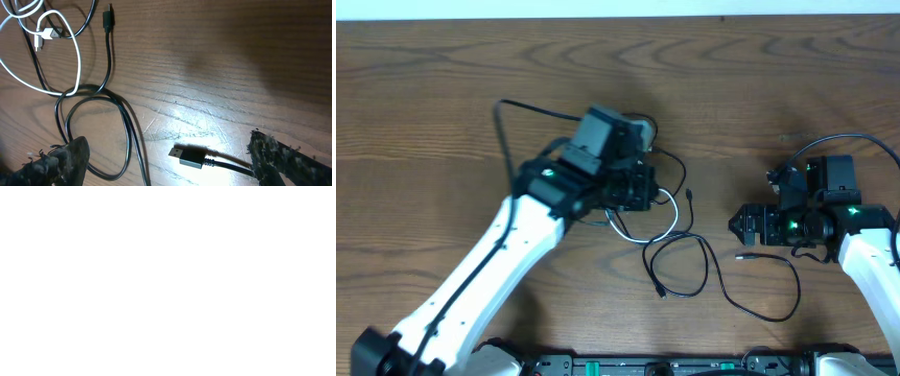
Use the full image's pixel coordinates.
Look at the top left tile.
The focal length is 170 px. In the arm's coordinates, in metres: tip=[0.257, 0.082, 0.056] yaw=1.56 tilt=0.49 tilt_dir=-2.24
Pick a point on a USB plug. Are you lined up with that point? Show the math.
USB plug: pixel (186, 156)
Where the gripper would land: (193, 120)
Error right in the image ~ -0.005 m
Error up in the image ~ -0.035 m
Image right, in the arm's axes = (cos(yaw), sin(yaw)) = (cos(1.56), sin(1.56)) = (0.011, 1.000)
Image up, in the arm's axes = (-sin(yaw), cos(yaw)) = (-1.000, 0.011)
Move = error right * image right + error up * image up = -0.005 * (0.011, 1.000) + (-0.035) * (-1.000, 0.011) = (0.035, -0.005) m
Target = tip + move = (0.257, 0.082) + (0.035, -0.005) = (0.292, 0.077) m
Length of the move = sqrt(0.035**2 + (-0.005)**2) = 0.035 m
Lined up (within 0.02 m)? 0.035 >= 0.02, so no
